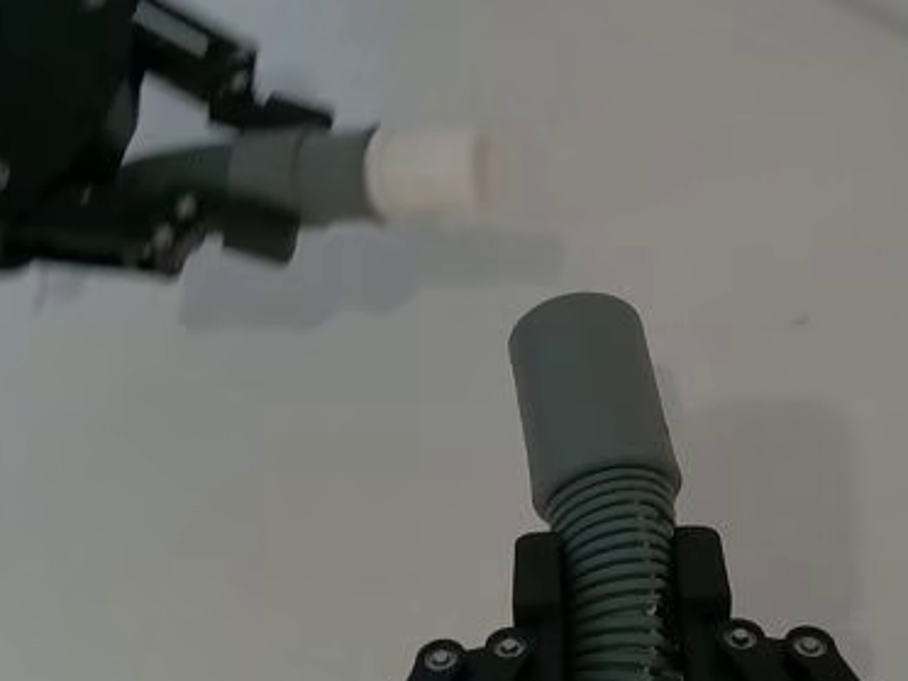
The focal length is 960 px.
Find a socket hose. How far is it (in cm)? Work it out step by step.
Pixel: (589, 377)
Edge pixels: (551, 532), (673, 519)
Apparent span = sqrt((673 - 551)**2 + (532 - 519)**2) = 123 px
Actual span ~ 2.1 cm
Distance = focal length * actual span / apparent span = 960 * 2.1 / 123 = 16.4 cm
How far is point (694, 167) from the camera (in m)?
0.39
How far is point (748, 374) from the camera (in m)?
0.33
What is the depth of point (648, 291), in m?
0.36
